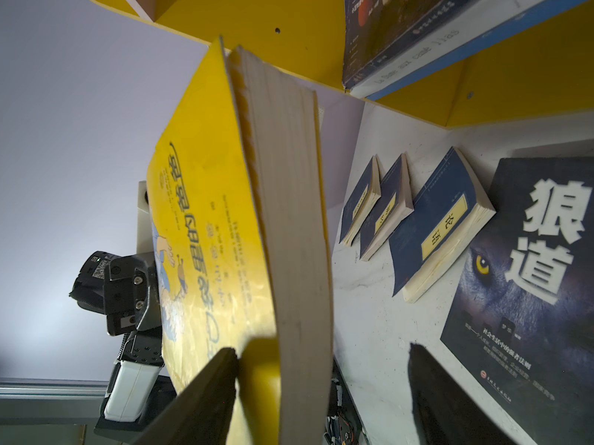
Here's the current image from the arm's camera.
Right now, the yellow label near (451, 218) is 27.1 cm from the gripper tips.
In the plane at right angles to the fingers, the tool must move to align with the yellow cartoon book by 2.4 cm to the left and 5.9 cm up.
From the viewpoint of this photo, the yellow cartoon book is 7.6 cm away.
